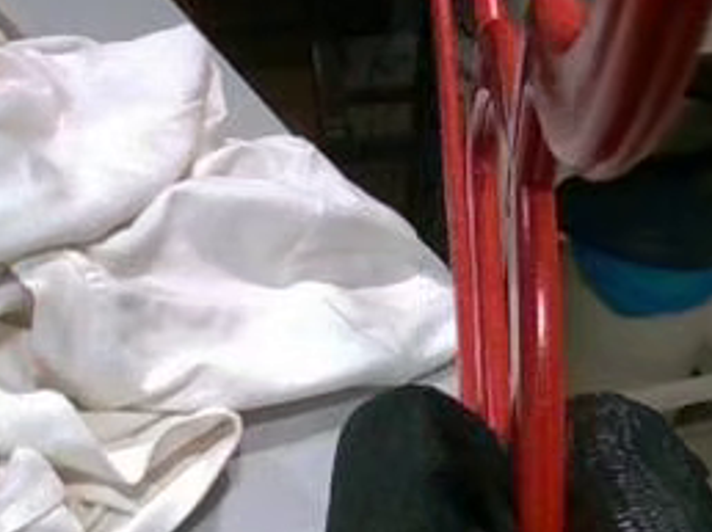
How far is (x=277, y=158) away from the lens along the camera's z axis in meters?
0.426

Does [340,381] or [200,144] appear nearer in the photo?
[340,381]

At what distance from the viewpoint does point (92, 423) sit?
0.306m

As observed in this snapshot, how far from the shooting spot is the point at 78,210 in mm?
321

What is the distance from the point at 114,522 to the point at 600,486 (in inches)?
9.19

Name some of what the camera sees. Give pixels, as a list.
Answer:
- hanger (476, 103)

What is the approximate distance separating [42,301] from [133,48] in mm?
167

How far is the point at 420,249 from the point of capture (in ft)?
1.353

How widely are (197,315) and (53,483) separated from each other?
77 mm

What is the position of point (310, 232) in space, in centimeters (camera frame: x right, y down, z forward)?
(-1.5, -1.1, 38.4)

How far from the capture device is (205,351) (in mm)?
332

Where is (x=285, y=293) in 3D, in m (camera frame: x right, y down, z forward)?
(-0.023, 0.010, 0.371)

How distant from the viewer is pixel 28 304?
1.001ft

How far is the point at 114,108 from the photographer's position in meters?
0.405

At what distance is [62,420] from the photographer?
0.956ft

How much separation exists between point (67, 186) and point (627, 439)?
0.278 m
